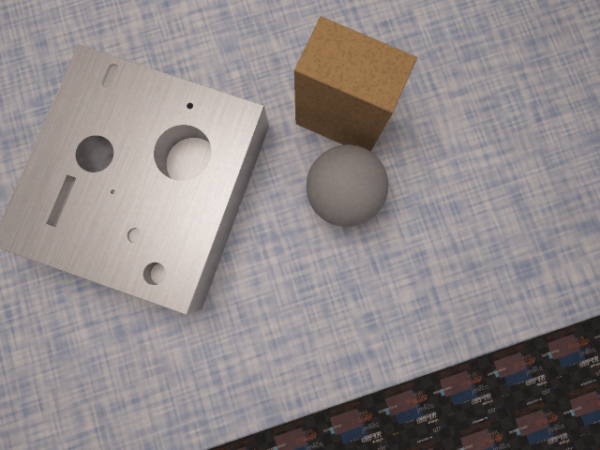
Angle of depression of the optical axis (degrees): 83
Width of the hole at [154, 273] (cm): 2
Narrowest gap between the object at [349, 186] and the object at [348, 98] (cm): 1
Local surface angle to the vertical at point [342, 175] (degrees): 79
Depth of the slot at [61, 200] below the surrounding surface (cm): 1
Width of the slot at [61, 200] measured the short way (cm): 1
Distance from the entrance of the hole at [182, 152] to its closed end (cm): 3
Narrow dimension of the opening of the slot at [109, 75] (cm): 1
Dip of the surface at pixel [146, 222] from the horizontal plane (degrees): 0
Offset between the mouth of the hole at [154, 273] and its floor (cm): 2
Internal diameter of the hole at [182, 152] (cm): 5
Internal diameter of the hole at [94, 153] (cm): 3
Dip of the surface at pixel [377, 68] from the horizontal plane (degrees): 0
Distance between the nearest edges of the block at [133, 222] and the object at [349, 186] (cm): 6
